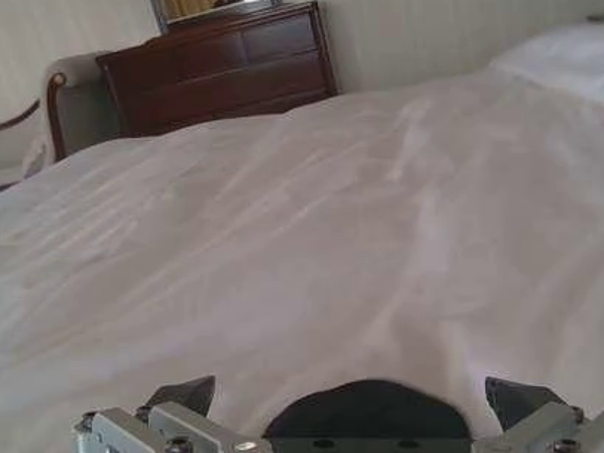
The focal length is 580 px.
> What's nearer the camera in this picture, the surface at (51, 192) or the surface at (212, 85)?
The surface at (51, 192).
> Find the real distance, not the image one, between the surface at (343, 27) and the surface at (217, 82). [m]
About 0.82 metres.
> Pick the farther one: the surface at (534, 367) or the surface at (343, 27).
The surface at (343, 27).
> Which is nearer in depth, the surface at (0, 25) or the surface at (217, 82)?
The surface at (217, 82).
